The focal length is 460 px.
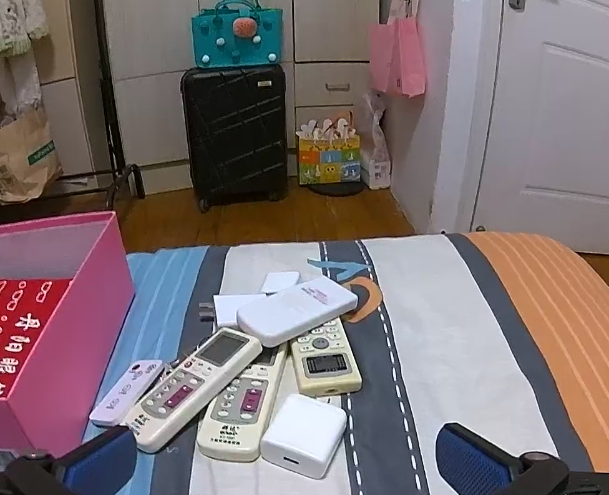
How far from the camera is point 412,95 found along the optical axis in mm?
1404

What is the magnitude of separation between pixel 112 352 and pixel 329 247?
314 mm

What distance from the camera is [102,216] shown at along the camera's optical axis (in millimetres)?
485

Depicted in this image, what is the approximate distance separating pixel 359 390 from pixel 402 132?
1443mm

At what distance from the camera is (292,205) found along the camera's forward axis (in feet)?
5.830

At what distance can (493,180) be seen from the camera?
139.5 cm

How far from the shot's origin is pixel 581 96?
4.064 feet

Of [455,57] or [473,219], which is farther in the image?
[473,219]

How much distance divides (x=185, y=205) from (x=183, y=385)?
4.918 feet

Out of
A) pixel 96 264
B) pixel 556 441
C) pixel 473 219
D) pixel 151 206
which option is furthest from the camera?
pixel 151 206

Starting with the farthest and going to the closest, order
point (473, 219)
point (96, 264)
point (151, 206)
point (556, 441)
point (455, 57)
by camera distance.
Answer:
1. point (151, 206)
2. point (473, 219)
3. point (455, 57)
4. point (96, 264)
5. point (556, 441)

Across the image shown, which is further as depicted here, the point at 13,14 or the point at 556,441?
the point at 13,14

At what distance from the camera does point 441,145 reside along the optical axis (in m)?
1.350

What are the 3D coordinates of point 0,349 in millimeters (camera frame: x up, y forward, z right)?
(-95, 405, -320)

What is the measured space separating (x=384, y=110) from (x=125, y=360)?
5.344 ft

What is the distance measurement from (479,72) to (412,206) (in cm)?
57.7

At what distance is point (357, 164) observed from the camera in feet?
6.225

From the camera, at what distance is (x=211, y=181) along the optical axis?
170.3 centimetres

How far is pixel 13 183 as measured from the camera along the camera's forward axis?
1.439m

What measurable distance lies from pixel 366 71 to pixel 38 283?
163.5cm

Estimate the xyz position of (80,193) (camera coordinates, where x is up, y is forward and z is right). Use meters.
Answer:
(0.263, 1.838, -0.959)

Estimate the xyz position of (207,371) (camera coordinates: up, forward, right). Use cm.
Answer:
(-10.5, 38.2, -8.4)

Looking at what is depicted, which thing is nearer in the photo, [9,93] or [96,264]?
[96,264]
